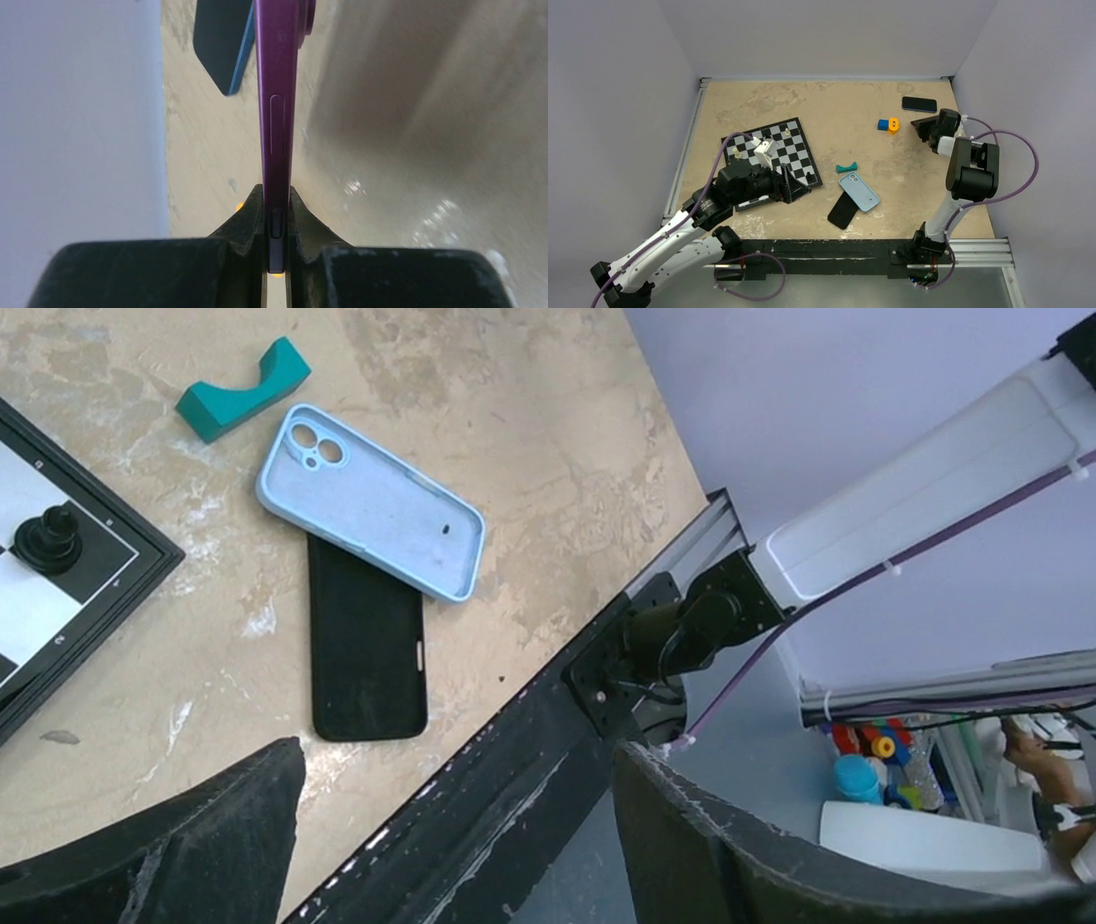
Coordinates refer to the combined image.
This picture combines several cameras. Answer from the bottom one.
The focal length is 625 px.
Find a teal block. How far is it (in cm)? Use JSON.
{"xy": [243, 394], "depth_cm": 34.0}
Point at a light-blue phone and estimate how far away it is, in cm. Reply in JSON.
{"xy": [376, 504], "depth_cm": 39.8}
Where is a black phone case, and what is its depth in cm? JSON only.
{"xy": [366, 643], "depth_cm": 38.8}
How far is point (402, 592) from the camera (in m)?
0.412
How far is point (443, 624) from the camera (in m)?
0.438
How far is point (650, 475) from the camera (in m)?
0.660
